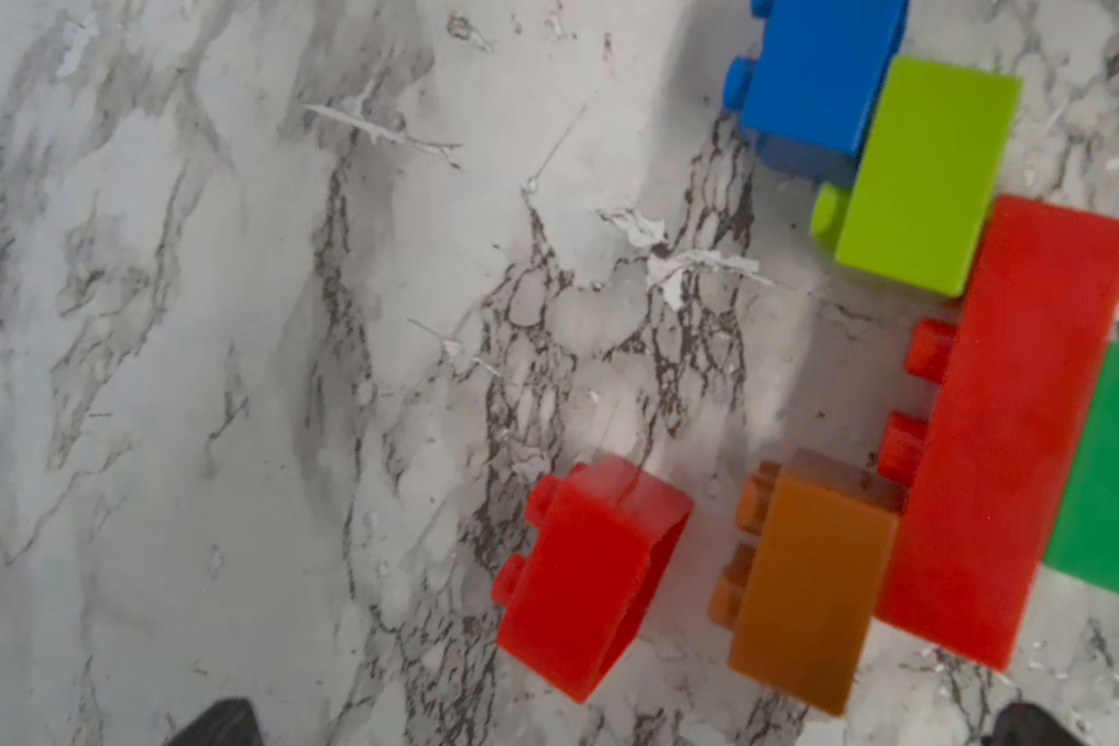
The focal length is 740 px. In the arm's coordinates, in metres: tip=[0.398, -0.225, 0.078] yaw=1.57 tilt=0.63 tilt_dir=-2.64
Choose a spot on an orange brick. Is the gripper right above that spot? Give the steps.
Orange brick: pixel (799, 585)
Going straight down, the gripper lands at: (717, 592)
Offset right in the picture ≈ 0.020 m
Offset up in the picture ≈ 0.011 m
Picture right, in the arm's axes = (cos(yaw), sin(yaw)) = (cos(1.57), sin(1.57)) = (0.001, 1.000)
Picture up, in the arm's axes = (-sin(yaw), cos(yaw)) = (-1.000, 0.001)
Move = offset right · picture right + offset up · picture up = 0.020 · (0.001, 1.000) + 0.011 · (-1.000, 0.001) = (-0.011, 0.020) m
New position = tip + move = (0.398, -0.225) + (-0.011, 0.020) = (0.387, -0.205) m
Length of the move = √((-0.011)² + 0.020²) = 0.023 m
Lined up (within 0.02 m)? 0.023 ≥ 0.02, so no
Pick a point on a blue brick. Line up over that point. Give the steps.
Blue brick: pixel (829, 3)
Going straight down, the gripper lands at: (717, 592)
Offset right in the picture ≈ 0.028 m
Offset up in the picture ≈ 0.098 m
Picture right, in the arm's axes = (cos(yaw), sin(yaw)) = (cos(1.57), sin(1.57)) = (0.001, 1.000)
Picture up, in the arm's axes = (-sin(yaw), cos(yaw)) = (-1.000, 0.001)
Move = offset right · picture right + offset up · picture up = 0.028 · (0.001, 1.000) + 0.098 · (-1.000, 0.001) = (-0.098, 0.028) m
New position = tip + move = (0.398, -0.225) + (-0.098, 0.028) = (0.300, -0.197) m
Length of the move = √((-0.098)² + 0.028²) = 0.102 m
Lined up before moving (within 0.02 m)? 0.102 ≥ 0.02, so no
